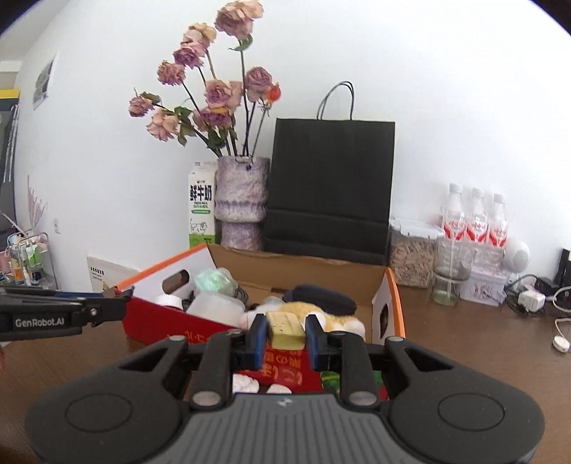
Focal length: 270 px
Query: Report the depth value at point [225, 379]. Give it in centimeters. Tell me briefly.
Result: Depth: 6.4 centimeters.
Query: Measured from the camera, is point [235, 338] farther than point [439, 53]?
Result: no
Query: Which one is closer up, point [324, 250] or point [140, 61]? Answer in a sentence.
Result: Point [324, 250] is nearer the lens.
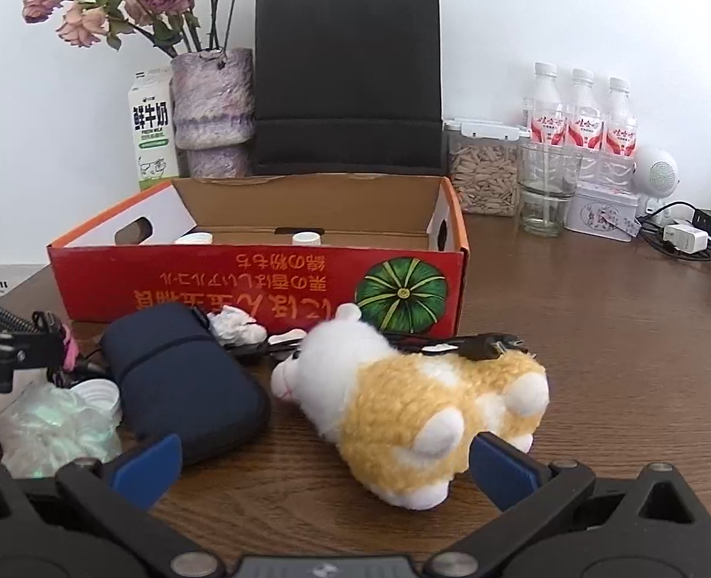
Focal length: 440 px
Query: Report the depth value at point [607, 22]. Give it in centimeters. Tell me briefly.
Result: Depth: 50.4 centimeters.
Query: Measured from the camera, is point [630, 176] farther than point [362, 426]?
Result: yes
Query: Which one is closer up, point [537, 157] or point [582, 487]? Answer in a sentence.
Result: Point [582, 487] is nearer the lens.
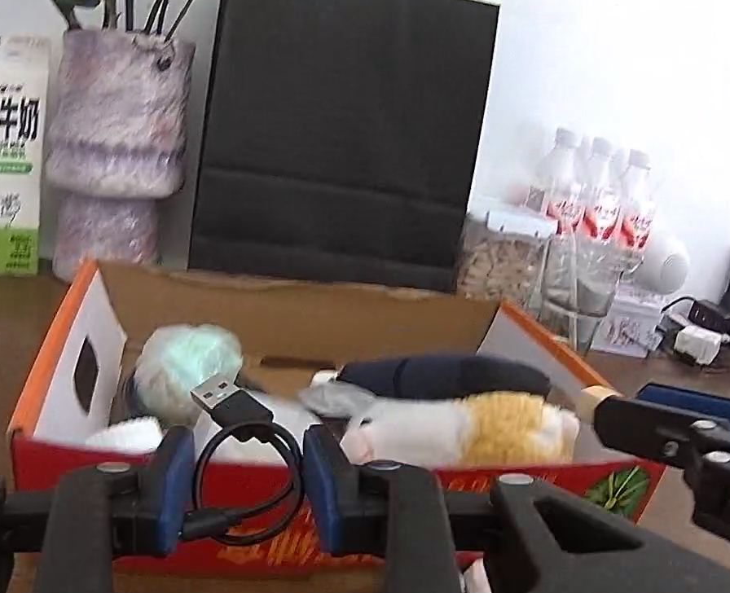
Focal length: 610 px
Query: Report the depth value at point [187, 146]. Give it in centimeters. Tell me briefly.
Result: Depth: 54.3 centimeters.
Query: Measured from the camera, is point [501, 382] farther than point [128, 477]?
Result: yes
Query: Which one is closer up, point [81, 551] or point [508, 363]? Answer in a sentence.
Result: Point [81, 551] is nearer the lens.
